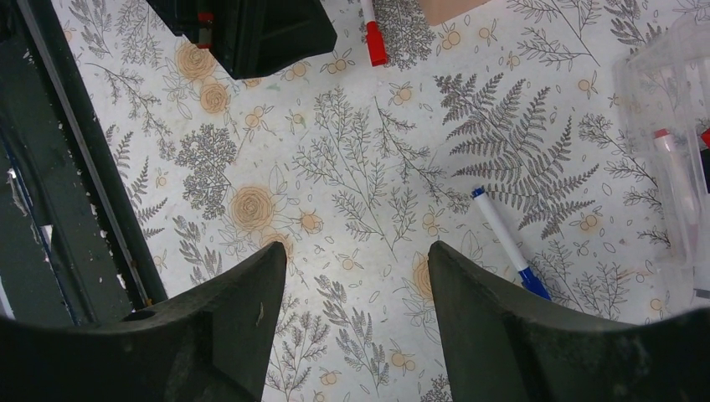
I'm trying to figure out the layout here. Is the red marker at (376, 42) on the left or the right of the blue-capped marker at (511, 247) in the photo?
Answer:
left
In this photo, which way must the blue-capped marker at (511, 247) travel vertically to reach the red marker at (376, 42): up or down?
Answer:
up
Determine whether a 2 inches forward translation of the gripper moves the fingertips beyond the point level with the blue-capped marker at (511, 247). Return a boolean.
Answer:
false
